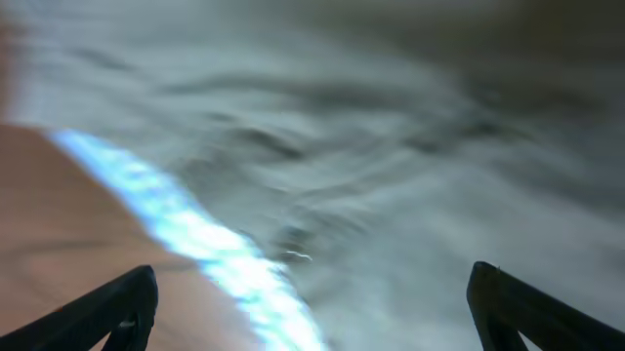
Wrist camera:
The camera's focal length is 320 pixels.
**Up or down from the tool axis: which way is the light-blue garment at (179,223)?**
Move the gripper down.

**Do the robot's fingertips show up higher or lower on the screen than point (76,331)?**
In the picture, the robot's fingertips appear higher than point (76,331).

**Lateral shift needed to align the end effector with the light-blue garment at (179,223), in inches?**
Just about 3.6 in to the left.

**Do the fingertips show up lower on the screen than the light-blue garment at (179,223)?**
Yes.

